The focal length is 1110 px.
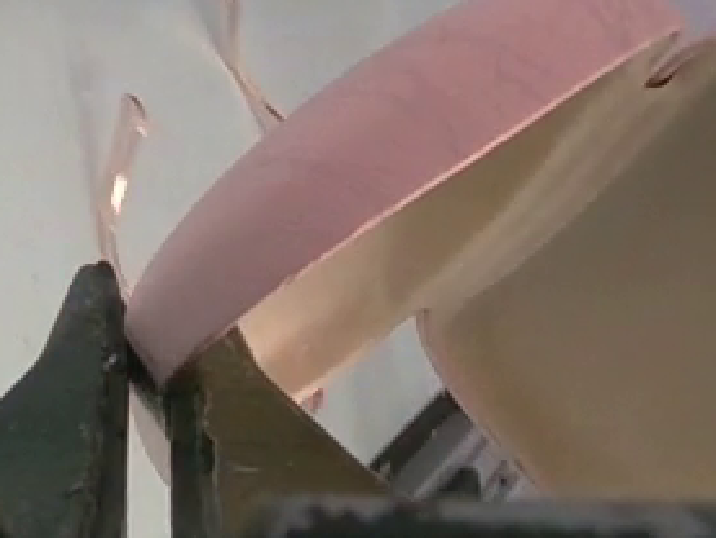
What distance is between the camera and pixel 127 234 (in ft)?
1.30

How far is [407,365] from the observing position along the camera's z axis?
639 mm

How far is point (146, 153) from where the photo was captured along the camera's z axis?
40.5 centimetres

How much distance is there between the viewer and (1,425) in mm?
92

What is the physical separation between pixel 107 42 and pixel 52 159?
52 millimetres

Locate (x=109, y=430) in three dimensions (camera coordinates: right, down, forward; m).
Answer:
(-0.021, 0.014, 0.093)

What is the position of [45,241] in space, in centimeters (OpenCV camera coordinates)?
(-10.3, -0.9, 35.4)

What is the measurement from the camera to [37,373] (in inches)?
4.10

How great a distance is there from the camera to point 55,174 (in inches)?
14.10

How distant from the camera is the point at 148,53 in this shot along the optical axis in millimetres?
404

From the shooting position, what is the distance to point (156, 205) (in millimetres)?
411

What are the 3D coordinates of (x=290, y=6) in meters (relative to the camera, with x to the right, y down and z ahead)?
(-0.031, -0.121, 0.505)

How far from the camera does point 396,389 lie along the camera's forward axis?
62.4 cm
